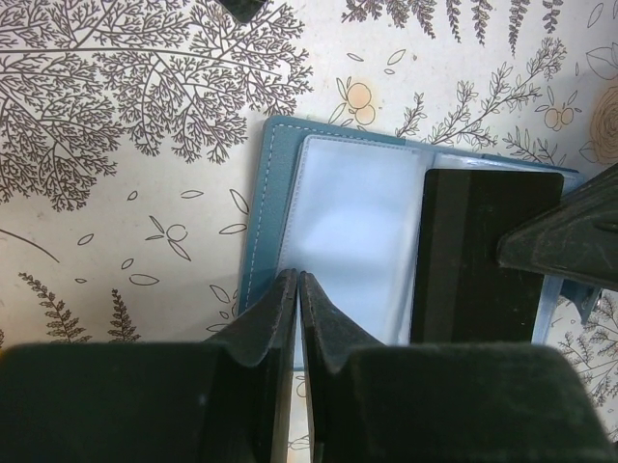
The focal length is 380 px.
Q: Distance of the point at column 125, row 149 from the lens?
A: I'd say 12.4 cm.
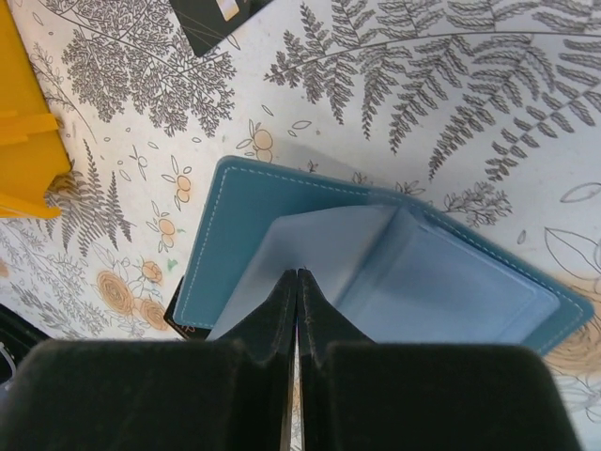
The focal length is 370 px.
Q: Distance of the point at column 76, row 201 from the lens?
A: I'd say 26.3 cm.
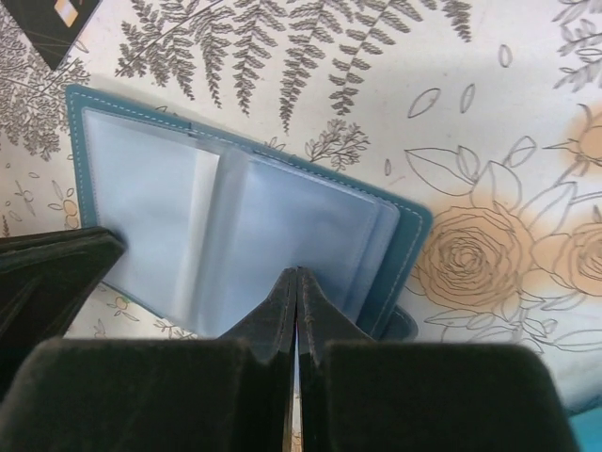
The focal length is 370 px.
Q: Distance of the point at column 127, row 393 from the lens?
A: I'd say 3.1 cm.
